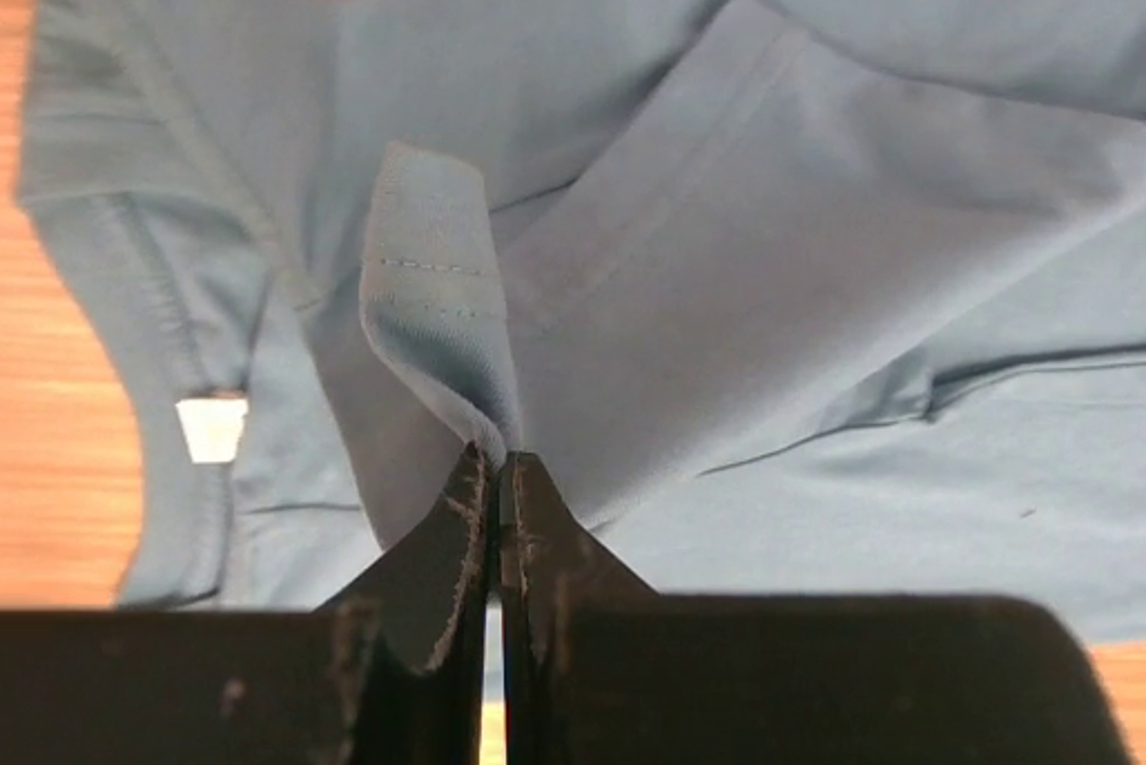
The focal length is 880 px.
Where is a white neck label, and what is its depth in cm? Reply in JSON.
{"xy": [210, 427], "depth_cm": 28.1}
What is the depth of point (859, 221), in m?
0.244
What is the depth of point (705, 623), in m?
0.034
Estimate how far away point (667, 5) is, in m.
0.234
